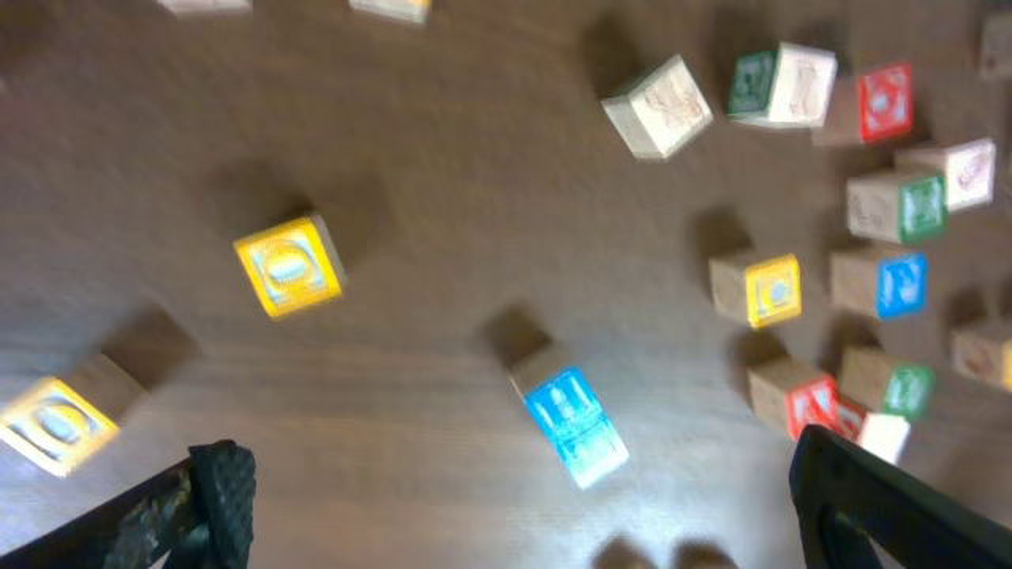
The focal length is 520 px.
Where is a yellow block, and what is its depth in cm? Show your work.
Pixel: (775, 275)
Edges: (771, 259), (775, 321)
Size in pixels = √((775 − 771)² + (321 − 259)²) = 62 px
Actual size ≈ 3.3 cm
Distance = focal length × actual size / size in pixels = 520 × 3.3 / 62 = 27.7 cm
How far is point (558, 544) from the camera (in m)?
0.301
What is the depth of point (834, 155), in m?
0.283
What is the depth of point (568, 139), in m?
0.246
